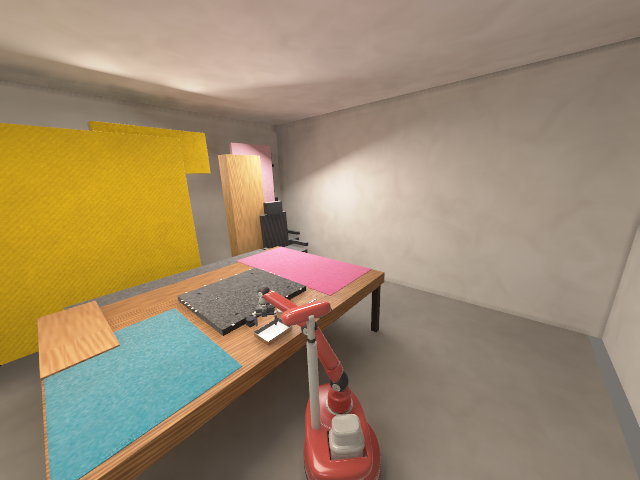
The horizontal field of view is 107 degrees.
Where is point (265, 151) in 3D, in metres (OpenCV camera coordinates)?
(-0.938, -1.524, 4.091)

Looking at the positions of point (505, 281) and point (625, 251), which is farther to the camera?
point (505, 281)

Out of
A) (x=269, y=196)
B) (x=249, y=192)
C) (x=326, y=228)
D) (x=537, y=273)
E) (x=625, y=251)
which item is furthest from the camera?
(x=326, y=228)

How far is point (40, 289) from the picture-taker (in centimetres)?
213.6

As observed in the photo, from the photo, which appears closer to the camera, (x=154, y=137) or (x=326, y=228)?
(x=154, y=137)

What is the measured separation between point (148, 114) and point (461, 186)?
433.4 centimetres

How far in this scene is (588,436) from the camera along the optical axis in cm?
161.5

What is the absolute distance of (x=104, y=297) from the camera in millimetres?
2261

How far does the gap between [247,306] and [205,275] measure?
3.491ft

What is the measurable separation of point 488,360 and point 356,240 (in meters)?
2.486

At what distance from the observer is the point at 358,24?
1694 millimetres

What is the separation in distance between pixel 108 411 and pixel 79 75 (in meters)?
3.042

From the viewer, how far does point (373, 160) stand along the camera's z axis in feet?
12.230

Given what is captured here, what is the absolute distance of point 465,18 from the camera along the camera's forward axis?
5.472 feet

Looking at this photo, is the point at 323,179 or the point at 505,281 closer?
the point at 505,281

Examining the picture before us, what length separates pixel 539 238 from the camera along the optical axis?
8.756ft

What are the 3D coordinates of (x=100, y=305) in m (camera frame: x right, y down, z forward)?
(-1.954, 0.583, 2.116)

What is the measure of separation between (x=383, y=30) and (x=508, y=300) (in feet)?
10.614

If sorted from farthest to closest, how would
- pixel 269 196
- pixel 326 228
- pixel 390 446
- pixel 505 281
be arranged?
pixel 326 228
pixel 269 196
pixel 505 281
pixel 390 446

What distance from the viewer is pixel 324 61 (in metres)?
2.226

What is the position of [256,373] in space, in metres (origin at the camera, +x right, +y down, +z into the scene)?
(-0.373, 0.783, 1.394)

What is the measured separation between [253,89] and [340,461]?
3.490 m

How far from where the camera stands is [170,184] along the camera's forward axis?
2.798m
